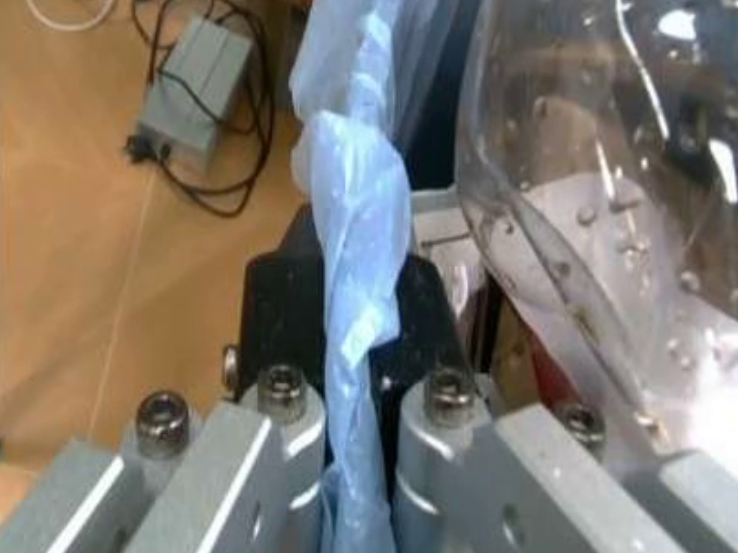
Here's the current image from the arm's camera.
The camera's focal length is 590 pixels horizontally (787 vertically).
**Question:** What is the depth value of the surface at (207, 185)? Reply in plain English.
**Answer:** I'd say 101.2cm.

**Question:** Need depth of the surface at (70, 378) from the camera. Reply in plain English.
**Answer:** Around 79.4cm.

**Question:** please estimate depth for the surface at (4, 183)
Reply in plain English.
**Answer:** 88.4cm or so.

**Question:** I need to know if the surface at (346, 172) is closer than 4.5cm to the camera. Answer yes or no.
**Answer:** no

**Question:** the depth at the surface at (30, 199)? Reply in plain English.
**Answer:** Estimated at 89.3cm.

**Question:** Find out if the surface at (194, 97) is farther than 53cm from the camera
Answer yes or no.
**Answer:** yes

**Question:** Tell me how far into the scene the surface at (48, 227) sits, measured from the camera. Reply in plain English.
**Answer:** Maybe 88.2cm.

